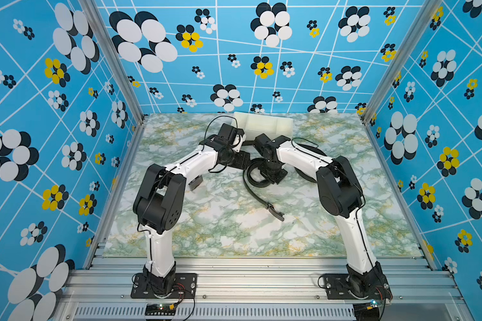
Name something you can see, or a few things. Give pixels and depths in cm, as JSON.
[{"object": "aluminium front frame rail", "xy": [227, 289], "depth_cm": 75.6}, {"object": "left green circuit board", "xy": [151, 309], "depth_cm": 73.2}]
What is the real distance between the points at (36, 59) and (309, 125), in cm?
107.6
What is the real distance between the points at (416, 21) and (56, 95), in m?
1.25
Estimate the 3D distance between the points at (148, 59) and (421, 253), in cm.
127.1
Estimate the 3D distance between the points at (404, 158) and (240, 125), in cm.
72.1
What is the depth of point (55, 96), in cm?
70.3
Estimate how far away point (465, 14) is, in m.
0.72
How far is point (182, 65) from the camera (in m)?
1.05
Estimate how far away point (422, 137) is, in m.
0.90
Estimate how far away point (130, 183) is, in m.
0.99
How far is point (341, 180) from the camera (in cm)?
62.7
